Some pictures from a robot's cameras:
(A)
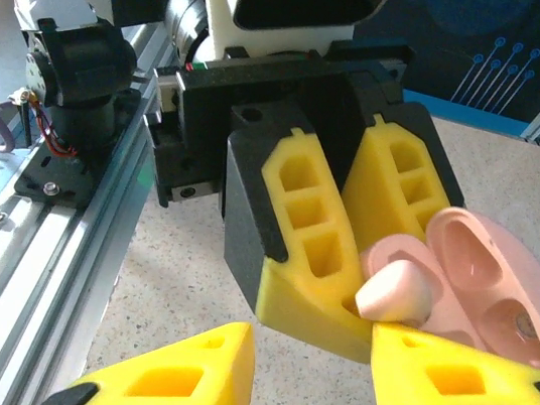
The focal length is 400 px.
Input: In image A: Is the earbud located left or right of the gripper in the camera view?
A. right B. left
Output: A
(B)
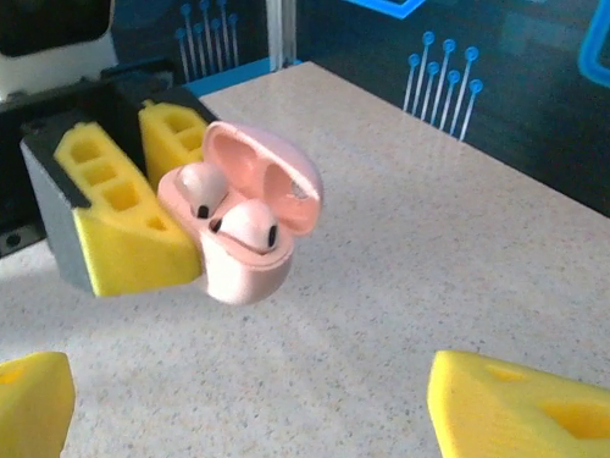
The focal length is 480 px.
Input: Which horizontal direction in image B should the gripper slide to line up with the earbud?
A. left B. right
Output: A
